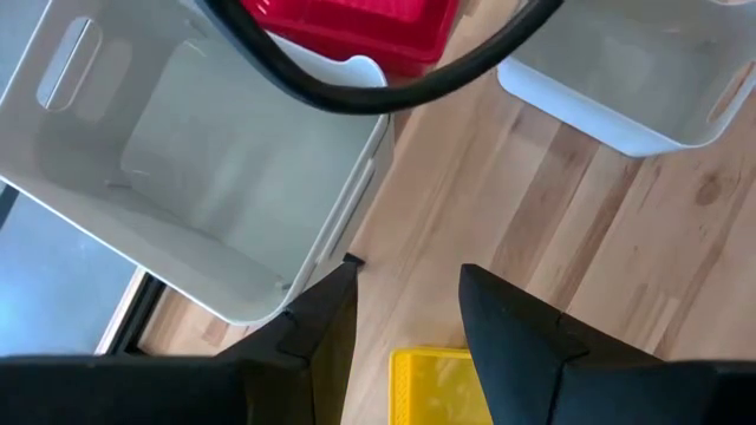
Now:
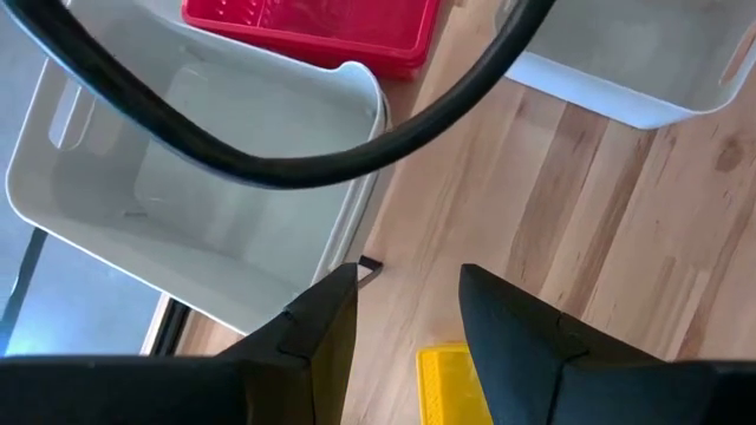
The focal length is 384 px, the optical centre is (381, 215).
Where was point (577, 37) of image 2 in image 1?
[577, 59]
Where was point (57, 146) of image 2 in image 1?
[44, 106]
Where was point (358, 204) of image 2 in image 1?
[351, 201]
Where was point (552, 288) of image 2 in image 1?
hidden
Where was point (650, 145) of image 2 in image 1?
[636, 173]
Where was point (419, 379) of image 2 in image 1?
[390, 379]
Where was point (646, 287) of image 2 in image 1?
[619, 309]
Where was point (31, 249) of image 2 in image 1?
[1, 208]
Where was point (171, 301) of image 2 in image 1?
[146, 278]
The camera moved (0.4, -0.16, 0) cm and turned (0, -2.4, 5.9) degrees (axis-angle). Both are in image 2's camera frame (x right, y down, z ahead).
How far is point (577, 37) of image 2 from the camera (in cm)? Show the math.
In image 1: (577, 59)
Lens distortion: small
Corrected for the turn = (577, 59) rotated by (0, 2.4, -5.9) degrees = (580, 35)
Shift in x = 580 - 577 = 3 px, too small to triangulate
Estimated depth ≈ 38.7 cm
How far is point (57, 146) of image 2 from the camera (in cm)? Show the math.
In image 1: (44, 106)
Lens distortion: small
Corrected for the turn = (44, 106) rotated by (0, 2.4, -5.9) degrees = (63, 143)
Shift in x = 63 - 57 = 6 px, too small to triangulate
Estimated depth ≈ 23.4 cm
